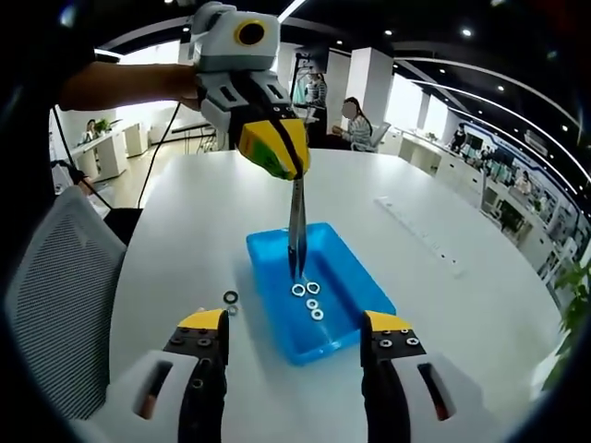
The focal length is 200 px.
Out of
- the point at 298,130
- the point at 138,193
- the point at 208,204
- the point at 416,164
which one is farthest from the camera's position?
the point at 416,164

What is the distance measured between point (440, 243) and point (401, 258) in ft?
0.51

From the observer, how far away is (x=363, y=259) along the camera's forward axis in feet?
1.00

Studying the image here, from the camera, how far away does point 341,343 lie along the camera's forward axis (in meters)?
0.14

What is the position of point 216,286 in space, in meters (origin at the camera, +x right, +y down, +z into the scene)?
(-0.105, 0.080, 0.233)

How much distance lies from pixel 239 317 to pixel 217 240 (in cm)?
14.4

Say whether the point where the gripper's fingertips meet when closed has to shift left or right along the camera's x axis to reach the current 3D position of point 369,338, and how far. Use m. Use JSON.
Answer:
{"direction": "right", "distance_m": 0.031}

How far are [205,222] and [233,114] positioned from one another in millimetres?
257

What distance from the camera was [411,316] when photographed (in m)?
0.22

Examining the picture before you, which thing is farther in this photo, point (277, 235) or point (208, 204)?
point (208, 204)

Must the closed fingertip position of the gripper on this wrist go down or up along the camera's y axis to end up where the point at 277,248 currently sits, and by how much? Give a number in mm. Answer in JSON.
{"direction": "up", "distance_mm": 30}

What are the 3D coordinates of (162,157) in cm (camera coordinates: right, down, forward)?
(-233.3, -118.9, 265.0)

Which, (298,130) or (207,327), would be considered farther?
(298,130)

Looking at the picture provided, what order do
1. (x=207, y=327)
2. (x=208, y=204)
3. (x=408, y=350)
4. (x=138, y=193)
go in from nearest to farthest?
1. (x=408, y=350)
2. (x=207, y=327)
3. (x=208, y=204)
4. (x=138, y=193)

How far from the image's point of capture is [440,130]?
3.94 meters

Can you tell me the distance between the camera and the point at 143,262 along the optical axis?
23.6cm

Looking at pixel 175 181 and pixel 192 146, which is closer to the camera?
pixel 175 181

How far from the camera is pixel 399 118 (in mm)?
3929

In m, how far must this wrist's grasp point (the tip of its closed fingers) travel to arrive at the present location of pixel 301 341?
0.09

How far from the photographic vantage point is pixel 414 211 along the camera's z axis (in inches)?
18.43

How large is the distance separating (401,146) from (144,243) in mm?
3307

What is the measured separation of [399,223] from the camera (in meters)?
0.41

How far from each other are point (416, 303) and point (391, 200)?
334mm

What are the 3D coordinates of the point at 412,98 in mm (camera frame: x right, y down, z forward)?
(3055, -3376, 3667)

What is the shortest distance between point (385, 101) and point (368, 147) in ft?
8.48

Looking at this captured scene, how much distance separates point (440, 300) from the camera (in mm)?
240

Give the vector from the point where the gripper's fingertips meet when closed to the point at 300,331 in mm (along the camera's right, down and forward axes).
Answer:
(0, 58, 72)
